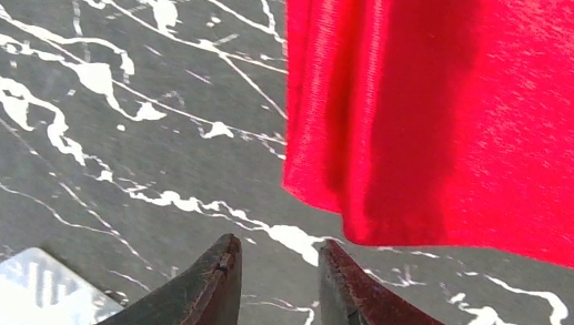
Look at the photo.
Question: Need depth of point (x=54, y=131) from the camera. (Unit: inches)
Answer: about 8.9 inches

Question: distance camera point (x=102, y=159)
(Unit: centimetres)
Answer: about 21.8 centimetres

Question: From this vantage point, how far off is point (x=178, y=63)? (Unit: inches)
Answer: about 7.1 inches

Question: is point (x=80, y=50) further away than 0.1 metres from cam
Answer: yes

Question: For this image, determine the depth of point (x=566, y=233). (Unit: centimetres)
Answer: about 13.5 centimetres

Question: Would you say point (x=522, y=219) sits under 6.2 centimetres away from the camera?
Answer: no

